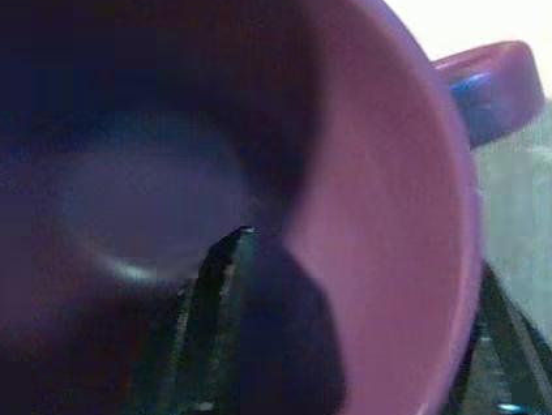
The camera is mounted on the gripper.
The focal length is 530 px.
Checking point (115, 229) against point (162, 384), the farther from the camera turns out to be point (115, 229).
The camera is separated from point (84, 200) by 5 inches.
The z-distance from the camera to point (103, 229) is 5 inches.
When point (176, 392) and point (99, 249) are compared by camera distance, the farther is point (99, 249).
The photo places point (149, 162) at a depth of 5 inches.
